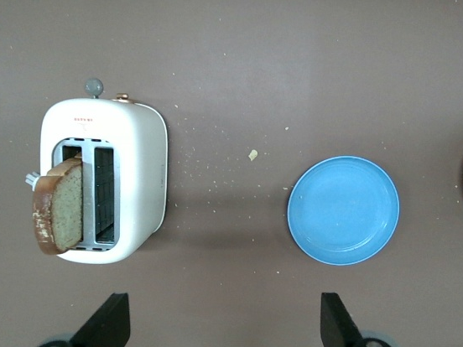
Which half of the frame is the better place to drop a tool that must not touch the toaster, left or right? Right
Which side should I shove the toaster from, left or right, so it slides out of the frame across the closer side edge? Right
